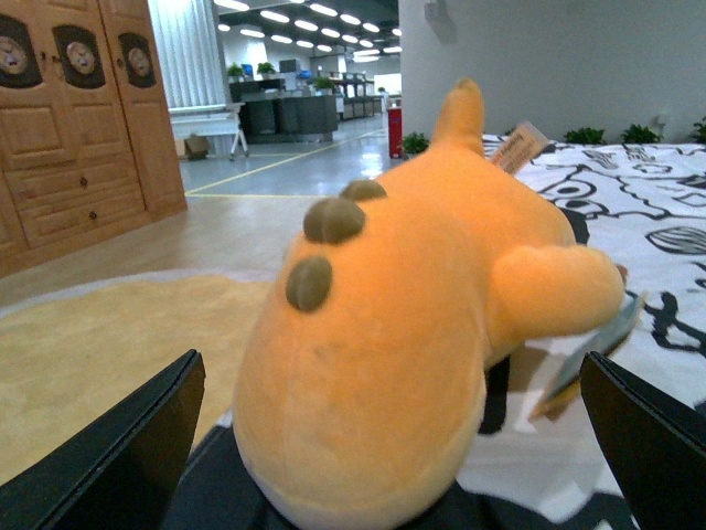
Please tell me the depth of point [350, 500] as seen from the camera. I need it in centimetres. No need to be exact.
14 centimeters.
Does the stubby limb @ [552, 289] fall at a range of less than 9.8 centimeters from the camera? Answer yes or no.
No.
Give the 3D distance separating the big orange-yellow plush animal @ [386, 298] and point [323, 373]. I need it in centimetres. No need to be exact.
3 centimeters.
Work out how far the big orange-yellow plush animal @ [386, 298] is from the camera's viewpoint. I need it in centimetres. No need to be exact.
15 centimeters.
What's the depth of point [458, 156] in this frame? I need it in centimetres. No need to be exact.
24 centimeters.
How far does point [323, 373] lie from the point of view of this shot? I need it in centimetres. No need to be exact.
14 centimeters.
